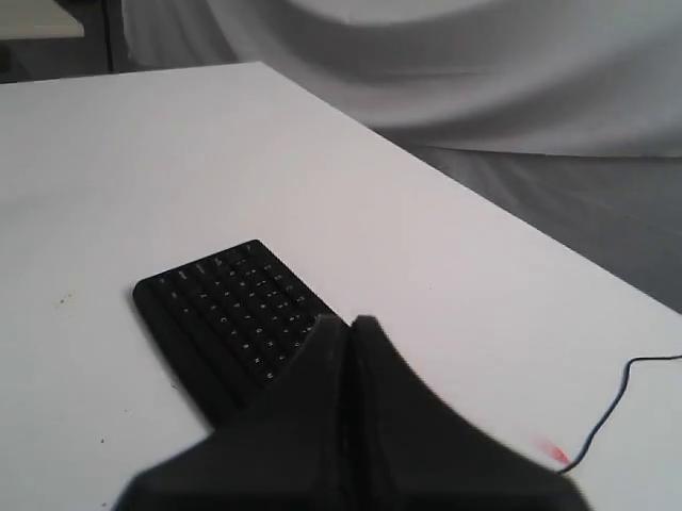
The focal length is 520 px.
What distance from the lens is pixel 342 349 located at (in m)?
0.097

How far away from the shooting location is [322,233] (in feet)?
2.082

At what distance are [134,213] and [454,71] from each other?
877mm

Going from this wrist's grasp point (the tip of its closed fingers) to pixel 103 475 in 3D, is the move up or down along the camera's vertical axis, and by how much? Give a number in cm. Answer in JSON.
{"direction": "down", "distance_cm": 13.2}

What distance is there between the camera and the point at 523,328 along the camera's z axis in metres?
0.548

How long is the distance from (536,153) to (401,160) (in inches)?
20.20

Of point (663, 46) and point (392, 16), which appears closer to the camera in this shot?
point (663, 46)

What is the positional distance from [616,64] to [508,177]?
33.8 cm

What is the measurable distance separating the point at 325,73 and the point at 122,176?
2.843 ft

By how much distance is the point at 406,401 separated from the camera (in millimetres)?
79

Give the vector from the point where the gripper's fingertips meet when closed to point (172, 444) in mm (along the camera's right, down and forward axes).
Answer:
(-125, 121, 267)

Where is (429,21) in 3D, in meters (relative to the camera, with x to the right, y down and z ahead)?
(0.206, -0.487, 1.215)

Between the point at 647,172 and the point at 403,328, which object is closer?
the point at 403,328

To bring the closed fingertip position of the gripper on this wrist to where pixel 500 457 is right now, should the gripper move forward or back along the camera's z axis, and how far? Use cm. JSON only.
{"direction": "back", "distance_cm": 5.8}

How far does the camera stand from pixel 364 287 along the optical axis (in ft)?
1.853

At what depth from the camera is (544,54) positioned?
109.7cm

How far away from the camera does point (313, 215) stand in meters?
0.663

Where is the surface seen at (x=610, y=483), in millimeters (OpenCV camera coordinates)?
(211, 197, 415)

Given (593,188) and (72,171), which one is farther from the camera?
(593,188)

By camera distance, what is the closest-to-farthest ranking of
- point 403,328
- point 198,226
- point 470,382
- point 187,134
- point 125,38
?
1. point 470,382
2. point 403,328
3. point 198,226
4. point 187,134
5. point 125,38

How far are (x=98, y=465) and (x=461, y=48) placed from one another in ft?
3.637

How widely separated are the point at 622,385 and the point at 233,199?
0.473 metres

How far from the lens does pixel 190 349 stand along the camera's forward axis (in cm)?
44.2

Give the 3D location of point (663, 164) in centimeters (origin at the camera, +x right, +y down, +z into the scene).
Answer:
(62.7, -13.4, 103.0)

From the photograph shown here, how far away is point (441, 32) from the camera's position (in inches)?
47.70

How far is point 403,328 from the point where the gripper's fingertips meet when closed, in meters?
0.413

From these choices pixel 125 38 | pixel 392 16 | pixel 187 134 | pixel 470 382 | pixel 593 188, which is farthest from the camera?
pixel 125 38
